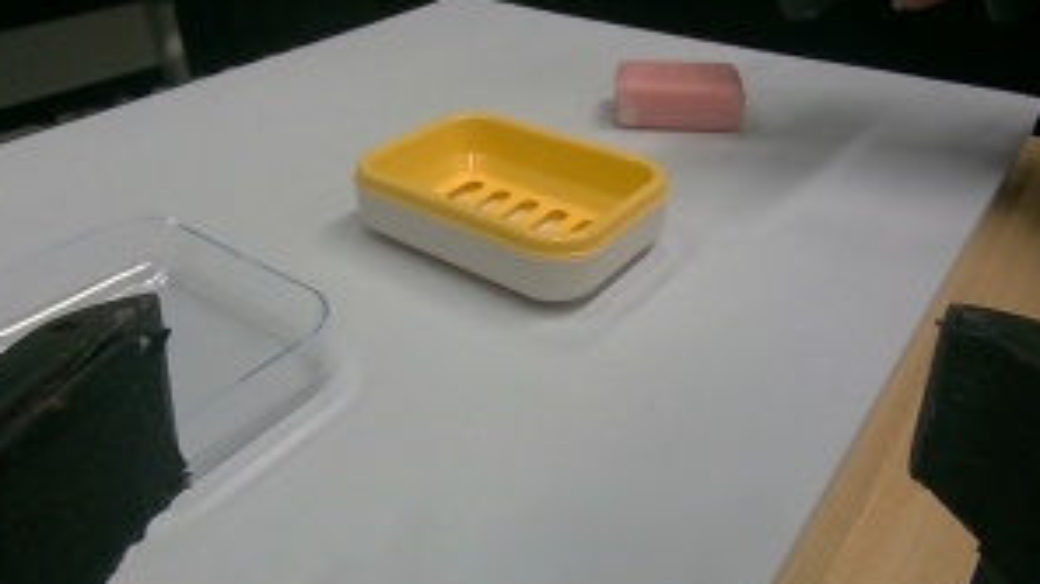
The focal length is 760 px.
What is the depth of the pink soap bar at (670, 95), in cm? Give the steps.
Real span ~ 7.5 cm
Opposite edges: (617, 93), (742, 98)
Apparent span = sqrt((742 - 617)**2 + (98 - 93)**2) = 125 px
Depth = focal length * real span / apparent span = 760 * 7.5 / 125 = 45.6 cm
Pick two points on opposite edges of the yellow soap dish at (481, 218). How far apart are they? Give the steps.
Real span ~ 13.9 cm
Opposite edges: (363, 162), (648, 245)
Apparent span = sqrt((648 - 363)**2 + (245 - 162)**2) = 297 px
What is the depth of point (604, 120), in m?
0.488
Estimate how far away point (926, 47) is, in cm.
88.1
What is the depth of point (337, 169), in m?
0.438
